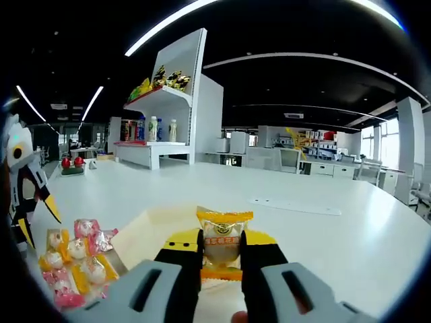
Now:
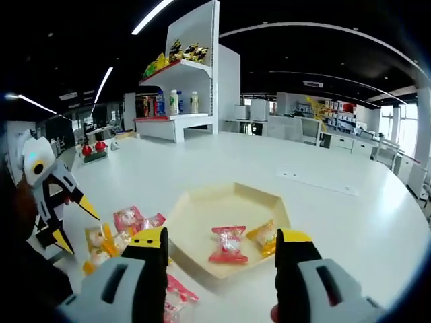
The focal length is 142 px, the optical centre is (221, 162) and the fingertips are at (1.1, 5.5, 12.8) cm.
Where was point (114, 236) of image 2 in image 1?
[70, 241]
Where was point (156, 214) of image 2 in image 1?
[113, 229]
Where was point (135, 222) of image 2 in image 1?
[91, 232]
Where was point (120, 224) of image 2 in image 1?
[78, 232]
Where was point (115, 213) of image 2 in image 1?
[75, 221]
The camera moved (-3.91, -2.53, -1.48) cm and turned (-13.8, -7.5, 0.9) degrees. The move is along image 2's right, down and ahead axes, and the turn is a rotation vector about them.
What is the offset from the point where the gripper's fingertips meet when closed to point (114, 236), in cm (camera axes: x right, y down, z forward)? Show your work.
Same point in image 1: (70, 241)
Lens distortion: too large to triangulate
Estimated depth ~ 15.5 cm
Right of the camera ~ -17.1 cm
Down from the camera ~ 11.9 cm
Offset = (right, down, depth) - fingertips = (-17.1, 11.9, 15.5) - (1.1, 5.5, 12.8) = (-18.2, 6.4, 2.7) cm
Is that point where the fingertips would close? no
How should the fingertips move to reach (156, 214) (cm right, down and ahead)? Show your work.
Same point in image 1: (113, 229)
Lens distortion: too large to triangulate
Estimated depth ~ 23.3 cm
Right of the camera ~ -12.2 cm
Down from the camera ~ 9.7 cm
Offset = (right, down, depth) - fingertips = (-12.2, 9.7, 23.3) - (1.1, 5.5, 12.8) = (-13.3, 4.2, 10.5) cm
Is that point where the fingertips would close? no
